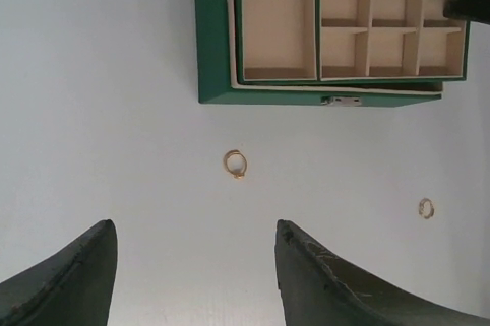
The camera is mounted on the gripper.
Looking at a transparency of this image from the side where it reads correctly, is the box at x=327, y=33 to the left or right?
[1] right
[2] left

[1]

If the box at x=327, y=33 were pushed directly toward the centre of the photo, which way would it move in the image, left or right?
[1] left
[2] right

[1]

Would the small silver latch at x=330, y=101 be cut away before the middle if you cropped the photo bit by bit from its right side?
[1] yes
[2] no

[1]

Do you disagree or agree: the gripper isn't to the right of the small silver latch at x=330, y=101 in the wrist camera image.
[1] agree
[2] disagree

[1]

